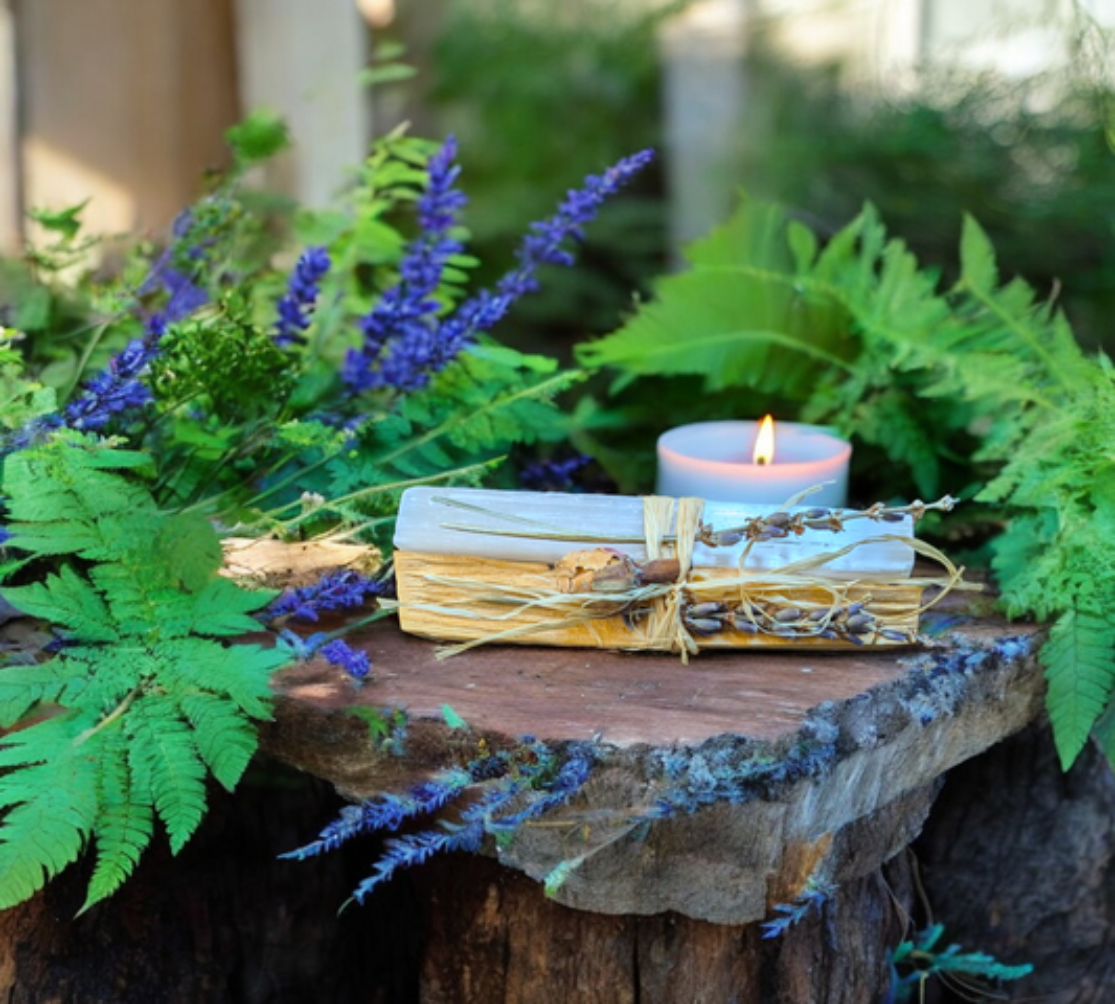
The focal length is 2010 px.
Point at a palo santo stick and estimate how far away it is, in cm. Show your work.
Position in the image: (601, 615)
Endpoints: (400, 599), (915, 615)
Apparent size = √((915 − 400)² + (615 − 599)²) = 515 px
Actual size ≈ 10.3 cm
Distance from the camera = focal length × actual size ÷ apparent size = 2010 × 10.3 ÷ 515 = 40.2 cm
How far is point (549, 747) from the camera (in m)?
0.365
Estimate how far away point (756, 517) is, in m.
0.398
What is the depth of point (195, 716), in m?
0.367
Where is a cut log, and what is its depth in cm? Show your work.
Position in the image: (683, 751)
Endpoints: (268, 745), (1021, 726)
Apparent size = √((1021 − 268)² + (745 − 726)²) = 753 px
Actual size ≈ 14.3 cm
Distance from the camera = focal length × actual size ÷ apparent size = 2010 × 14.3 ÷ 753 = 38.2 cm
